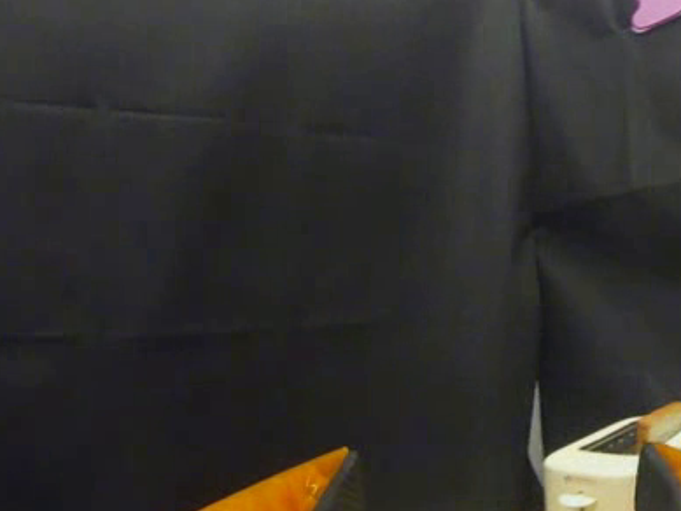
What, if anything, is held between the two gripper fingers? Nothing visible
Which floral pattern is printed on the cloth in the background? The background cloth has no floral pattern; it is plain black.
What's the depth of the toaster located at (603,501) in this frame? About 0.437 meters.
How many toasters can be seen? One
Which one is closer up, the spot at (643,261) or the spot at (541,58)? The spot at (643,261).
